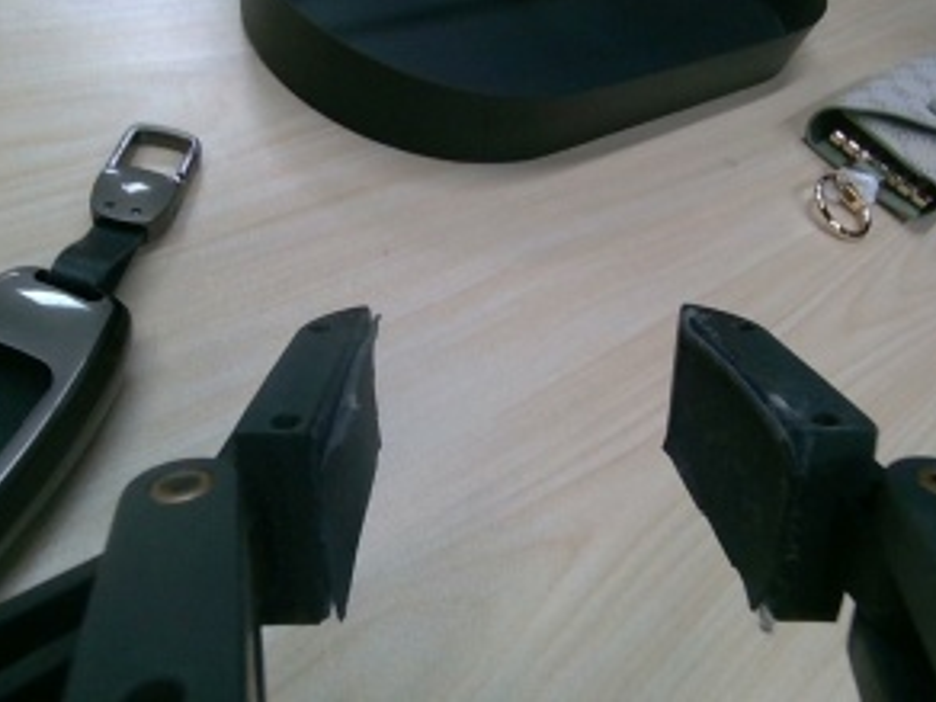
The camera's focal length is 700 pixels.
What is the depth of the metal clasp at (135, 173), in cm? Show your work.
Real size ≈ 2.3 cm
Endpoints: (108, 161), (181, 195)
Apparent size = √((181 - 108)² + (195 - 161)²) = 81 px
Depth = focal length × real size / apparent size = 700 × 2.3 / 81 = 19.9 cm
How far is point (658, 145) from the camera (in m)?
0.277
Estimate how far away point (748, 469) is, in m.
0.079
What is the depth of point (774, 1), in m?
0.372
